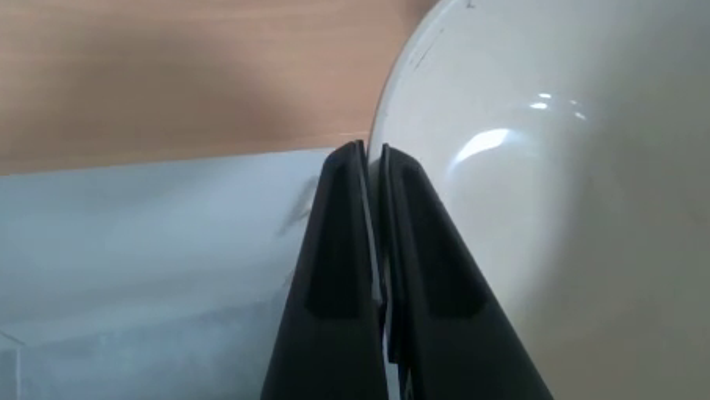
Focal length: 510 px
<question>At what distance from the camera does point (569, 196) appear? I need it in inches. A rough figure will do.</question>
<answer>7 in</answer>
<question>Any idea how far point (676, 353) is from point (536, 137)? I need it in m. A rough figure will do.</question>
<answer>0.08 m</answer>
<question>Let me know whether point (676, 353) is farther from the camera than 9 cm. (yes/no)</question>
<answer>yes</answer>
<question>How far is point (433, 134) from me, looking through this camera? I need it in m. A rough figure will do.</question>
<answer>0.16 m</answer>
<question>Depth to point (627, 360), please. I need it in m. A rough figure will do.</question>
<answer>0.16 m</answer>
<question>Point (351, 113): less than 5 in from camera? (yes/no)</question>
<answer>no</answer>
